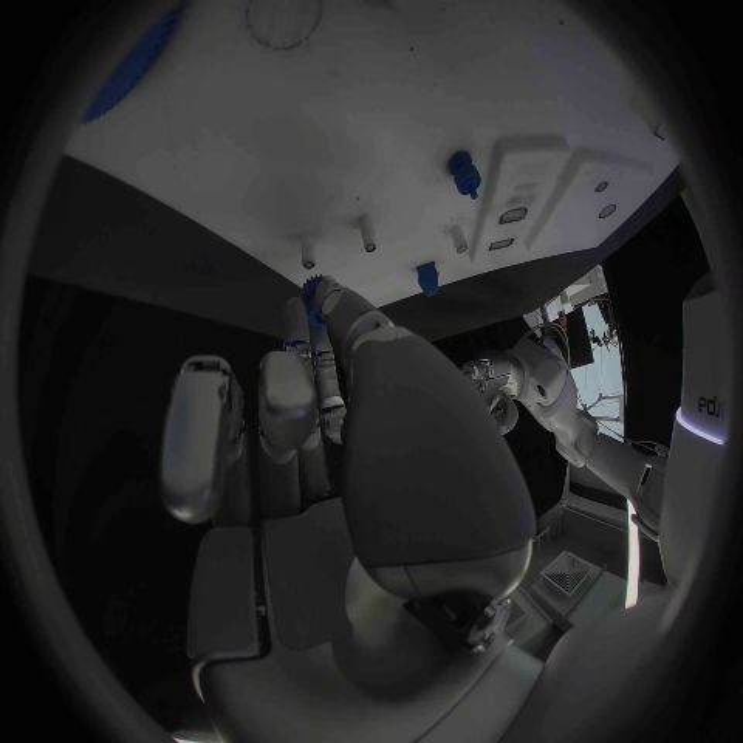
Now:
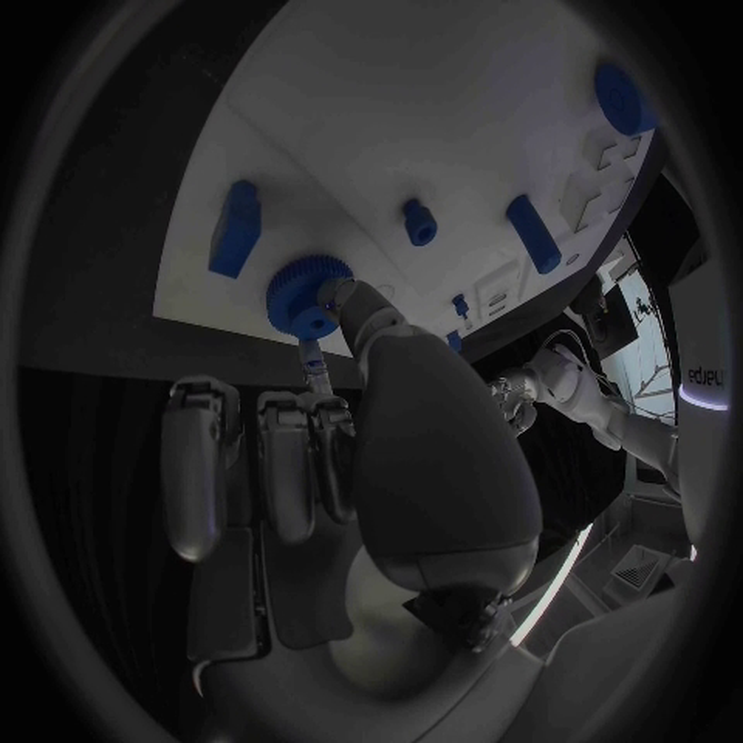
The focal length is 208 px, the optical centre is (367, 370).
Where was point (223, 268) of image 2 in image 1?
moved
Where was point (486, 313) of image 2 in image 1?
[487, 241]
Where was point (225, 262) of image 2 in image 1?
moved
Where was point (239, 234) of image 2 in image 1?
moved
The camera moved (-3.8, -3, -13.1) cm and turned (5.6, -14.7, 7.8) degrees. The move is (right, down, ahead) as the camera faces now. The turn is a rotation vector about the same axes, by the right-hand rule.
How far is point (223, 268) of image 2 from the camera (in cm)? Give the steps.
Same point in image 1: it moved, so can't triangulate
Depth by eye ≈ 6.2 cm
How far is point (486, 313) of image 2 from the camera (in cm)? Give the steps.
Same point in image 1: (487, 241)
Lens distortion: too large to triangulate
Depth by eye ≈ 26.3 cm
